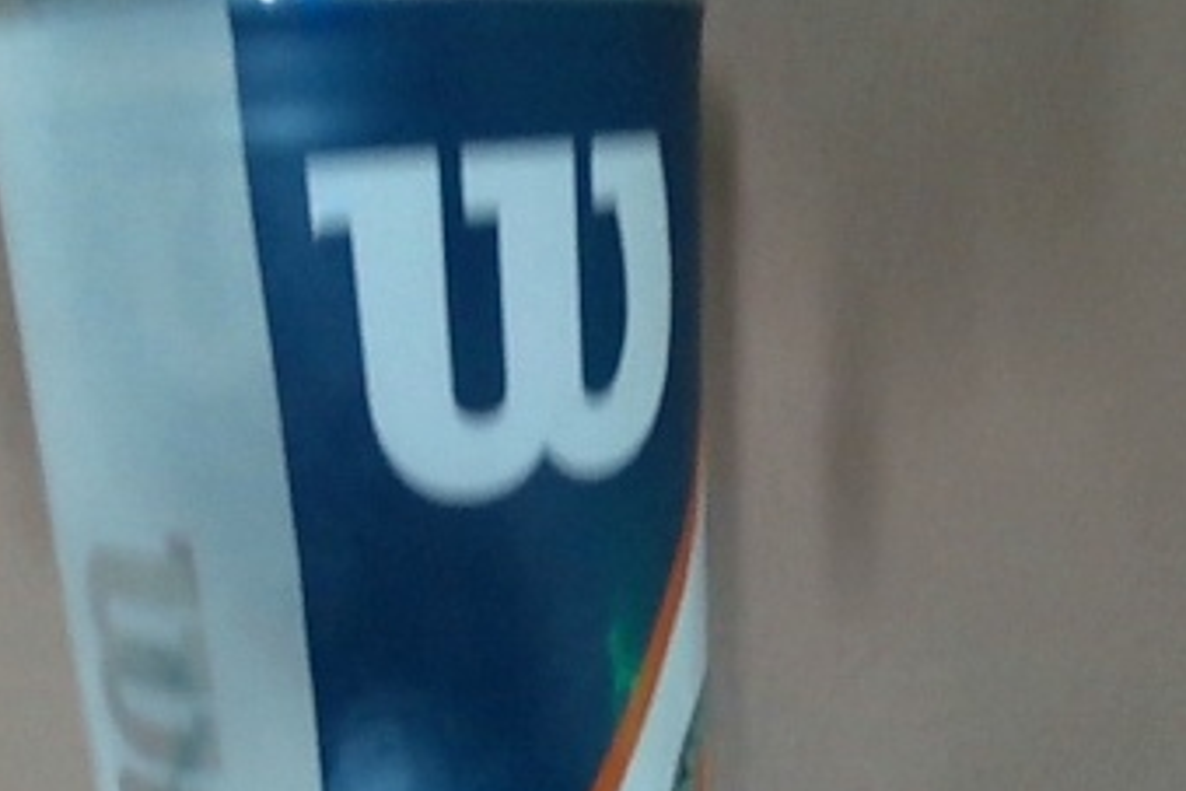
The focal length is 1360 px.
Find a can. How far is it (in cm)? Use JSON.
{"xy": [341, 162], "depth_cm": 11.5}
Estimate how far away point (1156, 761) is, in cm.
21.1
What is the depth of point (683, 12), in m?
0.140
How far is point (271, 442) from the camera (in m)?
0.122
